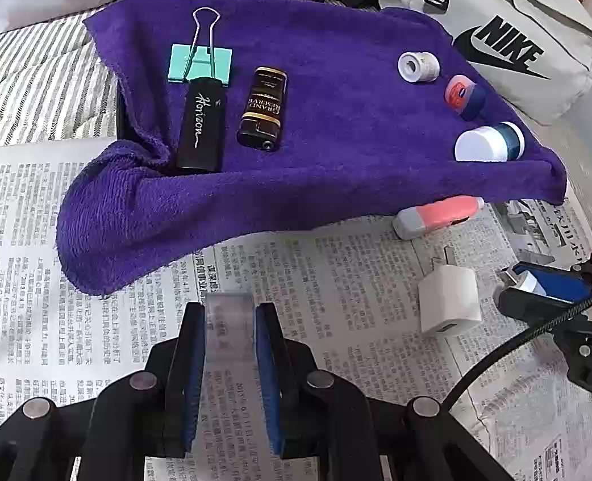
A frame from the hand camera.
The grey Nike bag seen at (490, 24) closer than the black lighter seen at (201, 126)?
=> nope
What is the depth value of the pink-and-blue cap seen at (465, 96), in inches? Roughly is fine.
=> 11 in
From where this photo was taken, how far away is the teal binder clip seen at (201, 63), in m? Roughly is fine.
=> 0.21 m
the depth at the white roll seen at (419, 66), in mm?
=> 278 mm
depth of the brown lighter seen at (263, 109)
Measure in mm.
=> 199 mm
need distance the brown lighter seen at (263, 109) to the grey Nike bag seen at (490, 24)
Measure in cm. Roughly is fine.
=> 33 cm
